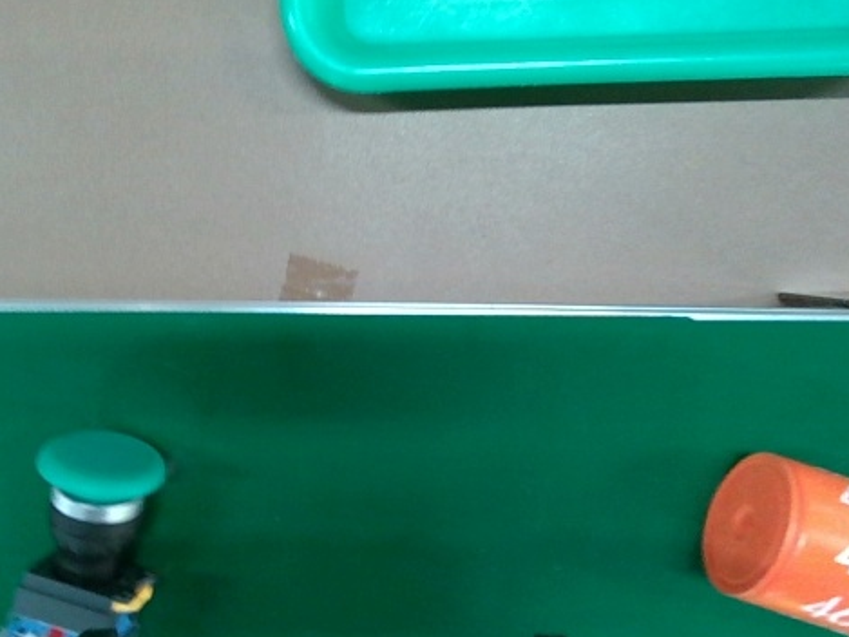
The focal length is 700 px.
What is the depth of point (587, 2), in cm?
26.3
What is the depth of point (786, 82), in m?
0.267
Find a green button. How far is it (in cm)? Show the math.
Position in the image: (104, 467)
Edge pixels: (37, 467), (165, 467)
Apparent size = 165 - 37 = 128 px
Physical size ≈ 4.0 cm
Distance from the camera = focal length * physical size / apparent size = 700 * 4.0 / 128 = 21.9 cm
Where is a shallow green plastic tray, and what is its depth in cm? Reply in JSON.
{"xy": [372, 24], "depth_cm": 26.8}
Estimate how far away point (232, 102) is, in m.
0.278
